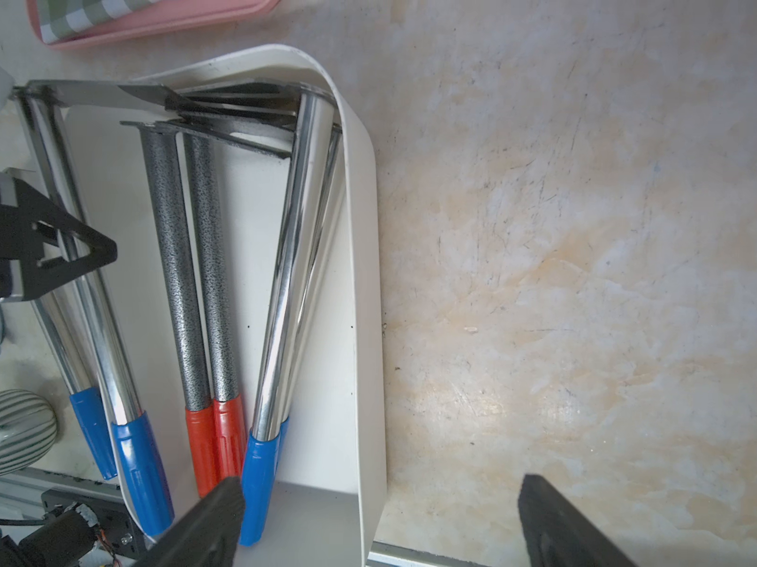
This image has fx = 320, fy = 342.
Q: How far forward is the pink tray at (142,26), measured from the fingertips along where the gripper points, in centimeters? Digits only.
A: 30.4
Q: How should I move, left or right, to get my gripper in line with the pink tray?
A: left
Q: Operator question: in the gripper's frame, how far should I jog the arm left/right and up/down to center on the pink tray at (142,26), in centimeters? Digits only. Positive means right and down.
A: (-22.8, -16.7)
